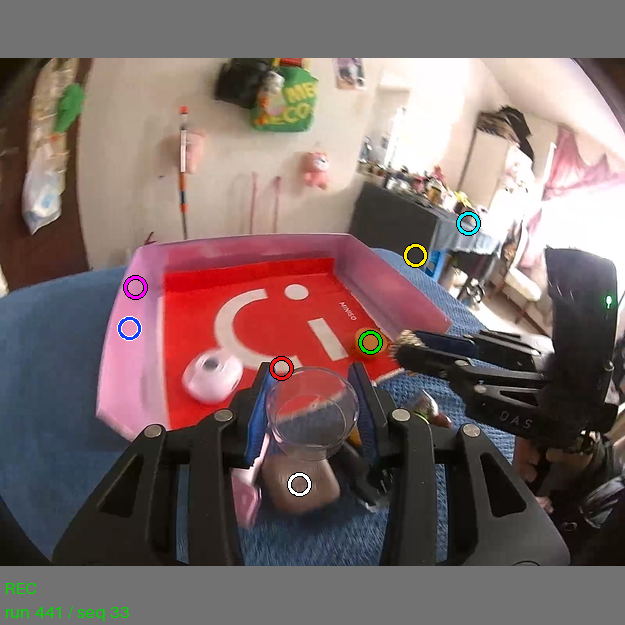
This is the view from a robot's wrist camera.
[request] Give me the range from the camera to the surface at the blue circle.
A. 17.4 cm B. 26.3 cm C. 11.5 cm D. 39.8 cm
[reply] A
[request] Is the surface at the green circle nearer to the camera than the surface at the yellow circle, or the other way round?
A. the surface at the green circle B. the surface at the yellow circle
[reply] A
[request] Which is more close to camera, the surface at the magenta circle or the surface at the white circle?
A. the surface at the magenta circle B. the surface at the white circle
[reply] B
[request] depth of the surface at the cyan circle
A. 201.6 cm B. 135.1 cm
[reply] B
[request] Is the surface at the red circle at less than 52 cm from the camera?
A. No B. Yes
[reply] B
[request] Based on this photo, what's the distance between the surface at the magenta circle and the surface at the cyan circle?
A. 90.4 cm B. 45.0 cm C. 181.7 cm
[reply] C
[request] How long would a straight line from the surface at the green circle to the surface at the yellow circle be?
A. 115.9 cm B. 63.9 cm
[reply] A
